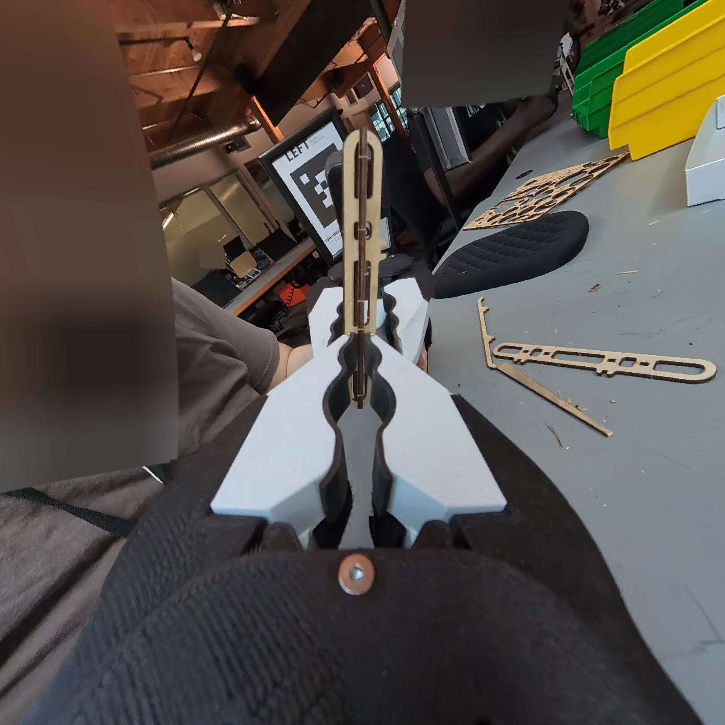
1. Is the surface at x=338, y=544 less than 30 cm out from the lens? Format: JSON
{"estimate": true}
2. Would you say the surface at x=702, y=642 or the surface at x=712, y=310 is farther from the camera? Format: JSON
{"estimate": "surface at x=712, y=310"}
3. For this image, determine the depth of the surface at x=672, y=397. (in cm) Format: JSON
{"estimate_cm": 16.4}
